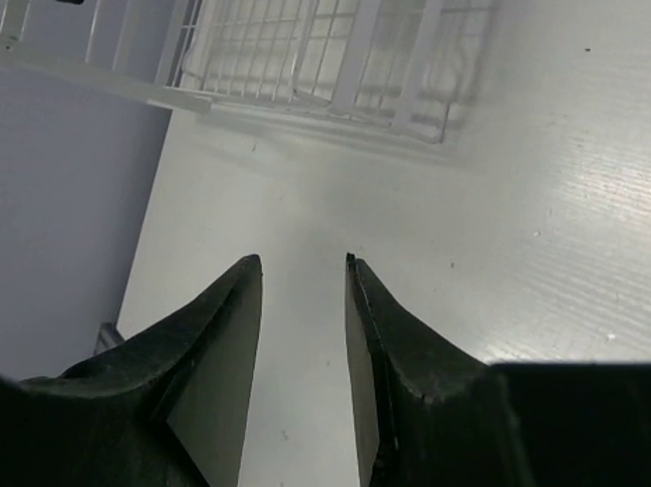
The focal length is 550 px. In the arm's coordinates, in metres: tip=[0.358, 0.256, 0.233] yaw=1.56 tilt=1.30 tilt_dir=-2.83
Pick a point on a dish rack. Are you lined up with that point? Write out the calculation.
Dish rack: pixel (357, 25)
Spot straight below the gripper: (627, 312)
Offset right in the image ≈ -0.083 m
Offset up in the image ≈ 0.164 m
Image right, in the arm's axes = (cos(yaw), sin(yaw)) = (cos(1.56), sin(1.56)) = (0.011, 1.000)
Image up, in the arm's axes = (-sin(yaw), cos(yaw)) = (-1.000, 0.011)
Move = offset right · image right + offset up · image up = -0.083 · (0.011, 1.000) + 0.164 · (-1.000, 0.011) = (-0.165, -0.081) m
Target = tip + move = (0.358, 0.256) + (-0.165, -0.081) = (0.193, 0.175) m
Length of the move = √((-0.165)² + (-0.081)²) = 0.184 m
Lined up (within 0.02 m)? 0.184 ≥ 0.02, so no
